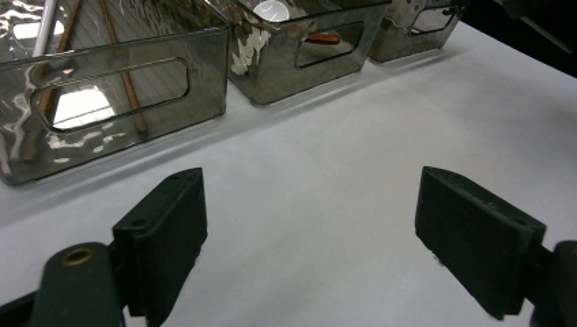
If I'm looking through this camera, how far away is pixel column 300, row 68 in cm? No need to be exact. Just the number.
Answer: 26
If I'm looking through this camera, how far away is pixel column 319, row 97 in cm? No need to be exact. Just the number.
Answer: 29
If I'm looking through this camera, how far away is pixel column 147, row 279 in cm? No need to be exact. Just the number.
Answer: 6
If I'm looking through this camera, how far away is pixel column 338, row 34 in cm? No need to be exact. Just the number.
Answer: 32
